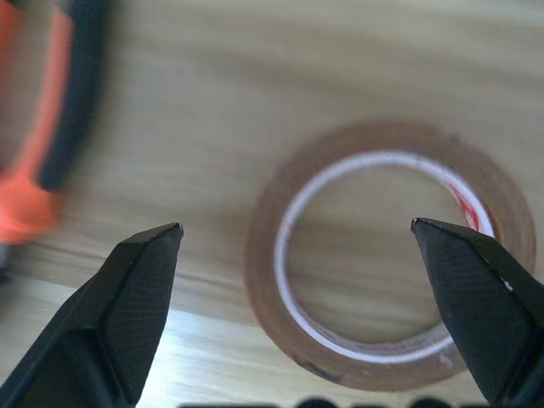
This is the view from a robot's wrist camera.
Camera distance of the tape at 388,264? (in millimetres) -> Approx. 132 millimetres.
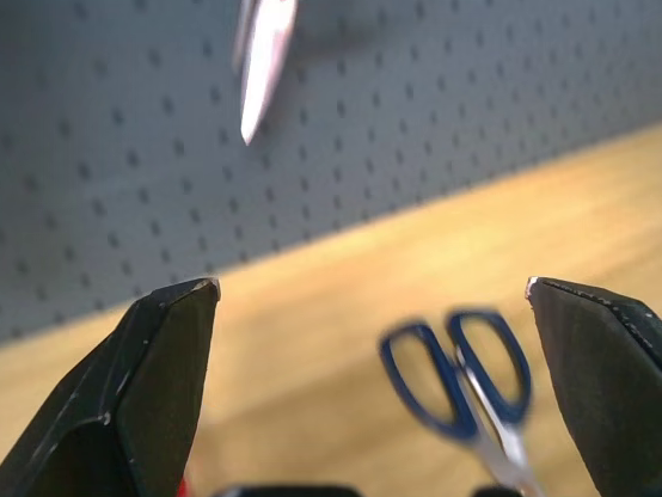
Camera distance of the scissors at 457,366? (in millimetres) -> Approx. 287 millimetres.
